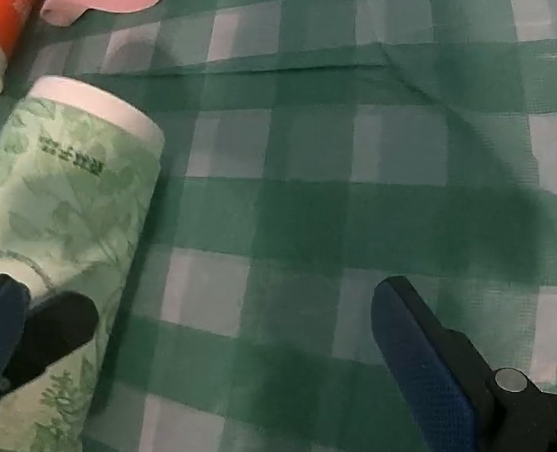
<question>For the point at (98, 134) and the point at (224, 30), which is farther from the camera?</question>
<answer>That's the point at (224, 30).</answer>
<question>Please tell me the depth of the point at (375, 39) as seen from the camera.</question>
<answer>6.9 in from the camera.</answer>
<question>Which one is more distant from the lens: the point at (263, 158) or the point at (66, 270)?</question>
<answer>The point at (263, 158) is further away.</answer>
<question>Is the point at (29, 210) less than 4 in out from the lens? Write 1 for yes and 0 for no.</question>
<answer>0</answer>
<question>I need to know: is the point at (91, 135) over 3 in from the camera? Write 1 for yes and 0 for no.</question>
<answer>1</answer>
<question>I'm wondering how far the point at (91, 135) is from the point at (29, 210).</question>
<answer>The distance is about 1.4 in.</answer>
